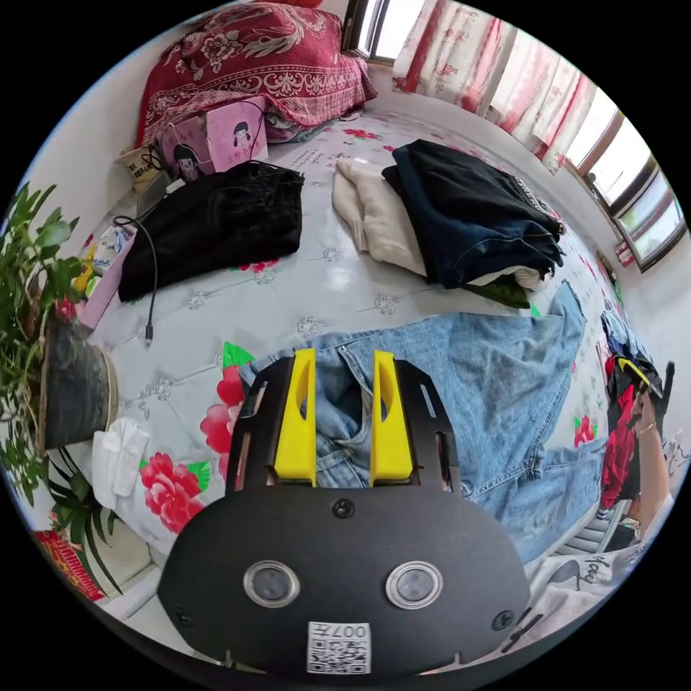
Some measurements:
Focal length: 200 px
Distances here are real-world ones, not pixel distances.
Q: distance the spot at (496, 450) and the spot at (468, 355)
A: Looks like 175 mm.
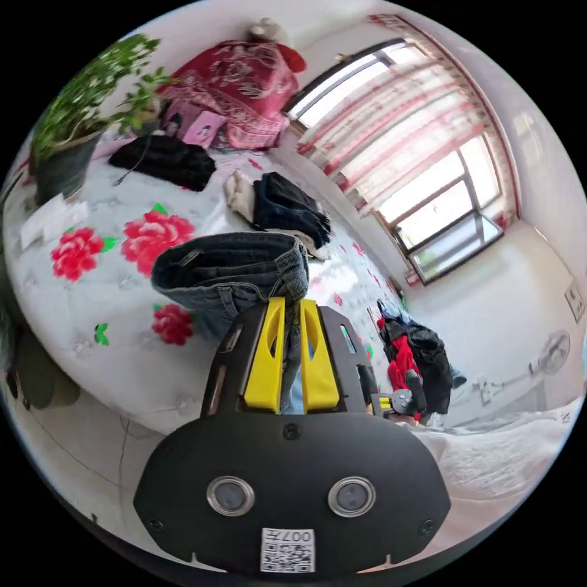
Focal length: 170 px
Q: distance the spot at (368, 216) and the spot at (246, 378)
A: Looks like 2386 mm.
